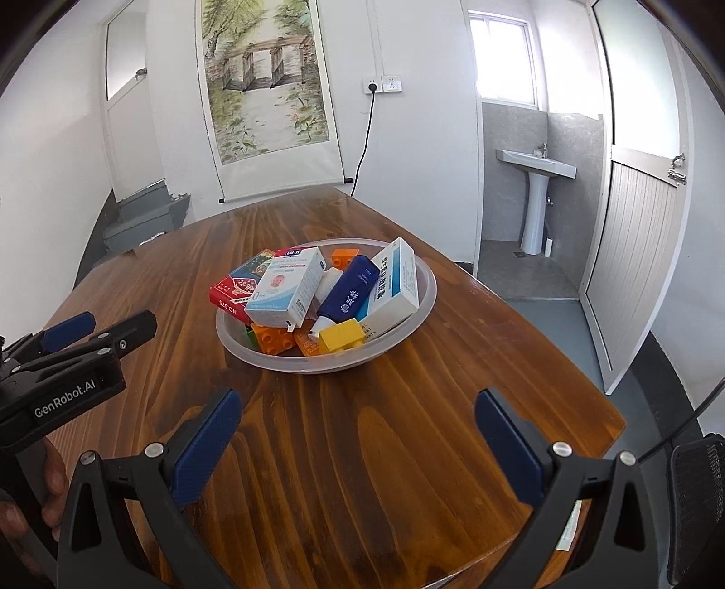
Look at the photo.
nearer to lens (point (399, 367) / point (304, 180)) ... point (399, 367)
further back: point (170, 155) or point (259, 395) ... point (170, 155)
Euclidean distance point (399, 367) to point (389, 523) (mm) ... 126
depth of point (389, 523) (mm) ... 126
